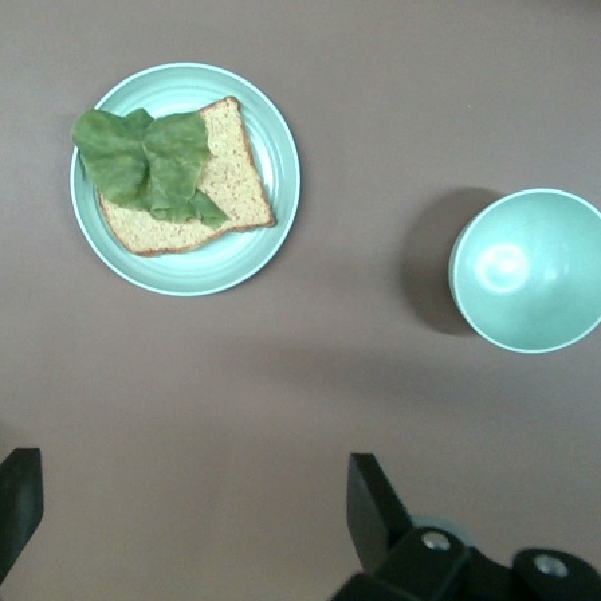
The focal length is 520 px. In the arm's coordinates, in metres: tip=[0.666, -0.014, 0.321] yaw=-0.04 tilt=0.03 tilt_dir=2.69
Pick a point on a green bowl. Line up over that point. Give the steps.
Green bowl: at (535, 262)
Where the gripper would land: (226, 324)
Offset right in the image ≈ 0.278 m
Offset up in the image ≈ 0.055 m
Image right, in the arm's axes = (cos(yaw), sin(yaw)) = (cos(-0.04), sin(-0.04)) = (0.999, -0.040)
Image up, in the arm's axes = (-sin(yaw), cos(yaw)) = (0.040, 0.999)
Move = offset right × image right + offset up × image up = 0.278 × (0.999, -0.040) + 0.055 × (0.040, 0.999) = (0.280, 0.044) m
Goal = tip + move = (0.666, -0.014) + (0.280, 0.044) = (0.946, 0.030) m
Length of the move = √(0.280² + 0.044²) = 0.283 m
Lined up before moving (within 0.02 m)? 0.283 ≥ 0.02, so no
